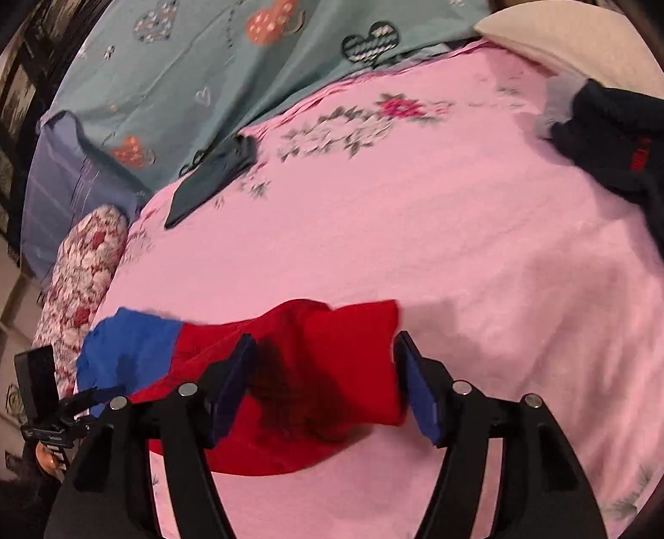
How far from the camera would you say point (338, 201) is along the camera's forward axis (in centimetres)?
26.3

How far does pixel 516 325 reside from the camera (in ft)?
0.395

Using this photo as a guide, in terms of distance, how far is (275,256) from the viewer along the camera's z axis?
0.257m

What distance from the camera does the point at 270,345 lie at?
0.416 feet

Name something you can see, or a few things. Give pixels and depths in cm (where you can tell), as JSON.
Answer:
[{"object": "pink floral sheet", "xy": [415, 230], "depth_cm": 20.0}, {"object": "floral pillow", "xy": [83, 282]}, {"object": "dark navy garment", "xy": [620, 149]}, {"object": "teal heart-print blanket", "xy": [244, 56], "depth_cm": 43.0}]

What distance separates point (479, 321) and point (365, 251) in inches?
4.13

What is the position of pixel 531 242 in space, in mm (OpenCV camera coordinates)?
(142, -19, 146)

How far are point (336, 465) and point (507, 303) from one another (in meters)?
0.135

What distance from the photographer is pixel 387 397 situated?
0.341ft

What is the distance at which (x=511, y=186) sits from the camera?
0.605 ft

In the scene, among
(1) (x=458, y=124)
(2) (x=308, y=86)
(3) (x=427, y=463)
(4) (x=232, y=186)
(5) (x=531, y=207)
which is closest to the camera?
(3) (x=427, y=463)

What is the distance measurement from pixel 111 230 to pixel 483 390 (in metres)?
1.017

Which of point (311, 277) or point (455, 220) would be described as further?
point (311, 277)

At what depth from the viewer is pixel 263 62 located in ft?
1.462

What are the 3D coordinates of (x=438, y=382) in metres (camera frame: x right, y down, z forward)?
(0.037, 0.039, 0.078)

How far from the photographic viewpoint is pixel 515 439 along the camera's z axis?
0.172 ft

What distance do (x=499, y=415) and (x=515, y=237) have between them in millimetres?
139

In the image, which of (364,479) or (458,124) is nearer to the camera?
(364,479)
